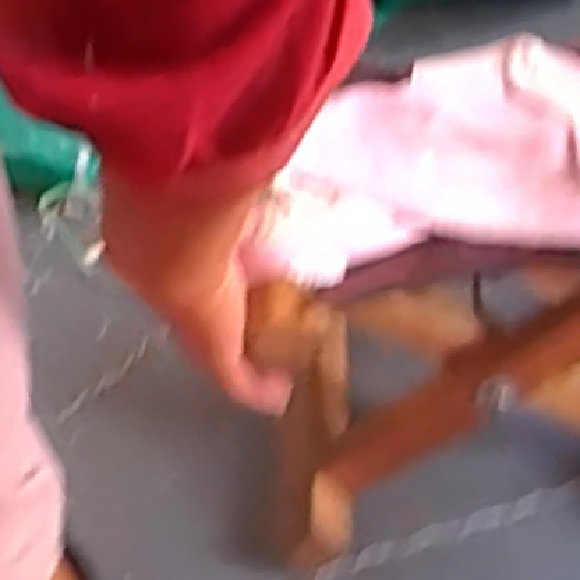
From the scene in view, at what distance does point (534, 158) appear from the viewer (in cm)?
54.3

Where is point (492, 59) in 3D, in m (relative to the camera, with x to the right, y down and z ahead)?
(0.129, -0.147, 0.632)

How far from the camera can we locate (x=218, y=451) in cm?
65.3

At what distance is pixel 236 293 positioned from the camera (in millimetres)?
445

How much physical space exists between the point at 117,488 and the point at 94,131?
413 millimetres

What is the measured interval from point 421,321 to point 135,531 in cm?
23.1

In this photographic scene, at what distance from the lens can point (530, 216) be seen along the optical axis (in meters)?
0.51

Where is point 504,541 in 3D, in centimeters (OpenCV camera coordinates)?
(12.7, 14.9, 59.8)

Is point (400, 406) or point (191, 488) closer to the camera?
point (400, 406)

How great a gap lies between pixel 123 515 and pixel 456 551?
208mm

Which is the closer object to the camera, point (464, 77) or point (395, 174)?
point (395, 174)

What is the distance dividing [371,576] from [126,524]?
0.523 ft

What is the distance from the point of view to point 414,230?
50.8 cm

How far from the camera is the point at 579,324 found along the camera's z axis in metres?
0.48

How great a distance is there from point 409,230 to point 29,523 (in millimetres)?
241

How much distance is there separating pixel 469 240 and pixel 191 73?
0.27m

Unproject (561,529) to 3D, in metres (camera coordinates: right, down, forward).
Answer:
(0.163, 0.143, 0.603)

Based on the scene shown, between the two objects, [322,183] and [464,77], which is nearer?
[322,183]

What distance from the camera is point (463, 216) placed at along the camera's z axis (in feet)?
1.67

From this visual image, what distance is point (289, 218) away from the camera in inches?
20.09

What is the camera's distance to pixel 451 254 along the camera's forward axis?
0.50m
